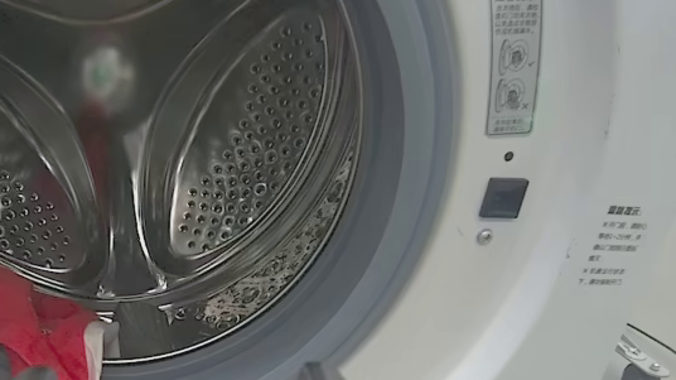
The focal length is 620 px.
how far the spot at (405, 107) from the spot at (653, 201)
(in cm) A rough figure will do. Straight line: 13 centimeters.
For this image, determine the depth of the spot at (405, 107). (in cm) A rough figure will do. 27 centimeters from the camera.
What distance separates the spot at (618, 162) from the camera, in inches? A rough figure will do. Somewhere near 12 inches.
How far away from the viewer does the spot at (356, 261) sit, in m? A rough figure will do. Approximately 0.29 meters.
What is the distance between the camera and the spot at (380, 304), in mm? It's about 300 millimeters away.
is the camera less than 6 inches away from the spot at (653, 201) No.
